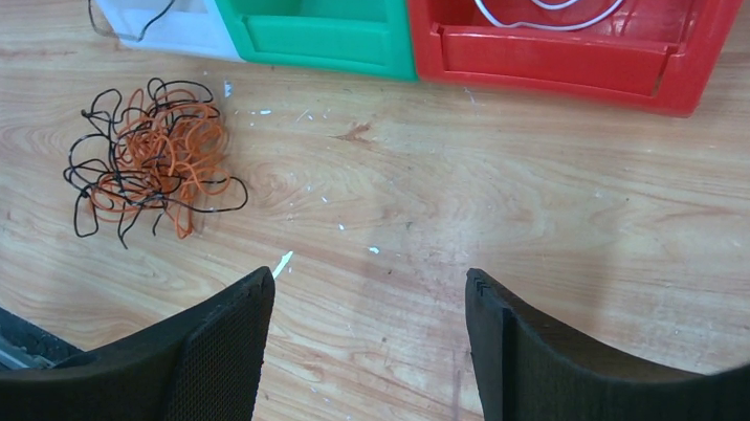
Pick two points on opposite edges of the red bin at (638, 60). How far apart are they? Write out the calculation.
Physical size ≈ 12.0 cm
Edge pixels: (413, 44), (722, 44)
Size in pixels = 722 − 413 = 309 px
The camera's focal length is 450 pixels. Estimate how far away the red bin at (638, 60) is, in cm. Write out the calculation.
Distance = focal length × physical size ÷ size in pixels = 450 × 12.0 ÷ 309 = 17.5 cm
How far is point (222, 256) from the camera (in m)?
0.312
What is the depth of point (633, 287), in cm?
20.2
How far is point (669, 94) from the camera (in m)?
0.171
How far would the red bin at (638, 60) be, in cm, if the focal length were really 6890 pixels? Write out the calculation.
Distance = focal length × physical size ÷ size in pixels = 6890 × 12.0 ÷ 309 = 267.6 cm
